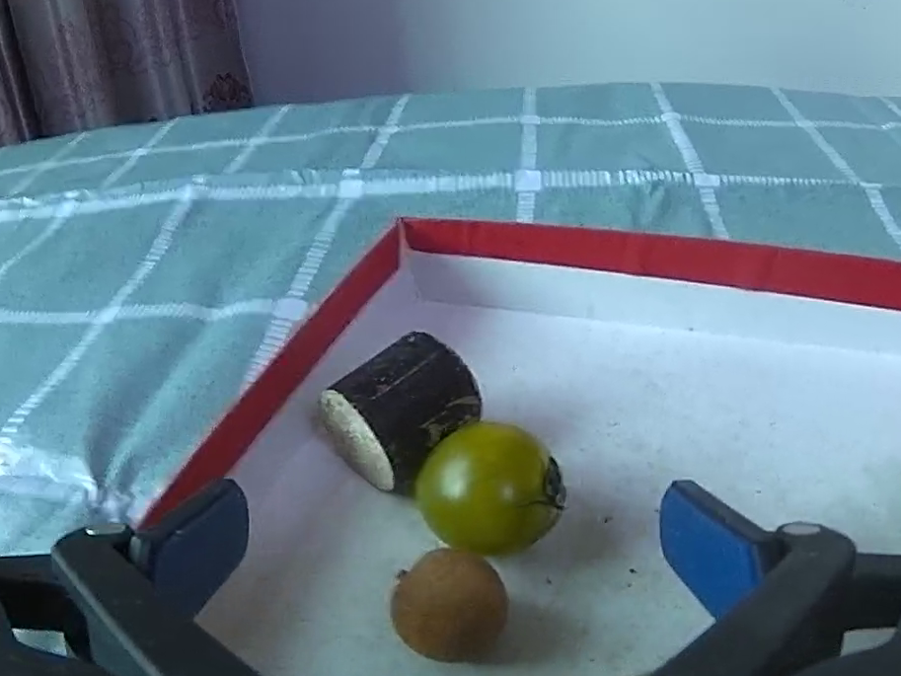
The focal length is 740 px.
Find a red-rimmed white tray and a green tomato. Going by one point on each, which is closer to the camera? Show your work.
Red-rimmed white tray: at (797, 383), depth ≈ 22.4 cm
Green tomato: at (489, 489), depth ≈ 17.0 cm
Compare the depths: 17.0 < 22.4
Answer: green tomato
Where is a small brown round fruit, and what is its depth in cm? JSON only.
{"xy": [452, 601], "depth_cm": 14.9}
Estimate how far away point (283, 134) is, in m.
0.478
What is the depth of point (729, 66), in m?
0.940
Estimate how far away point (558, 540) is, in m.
0.186
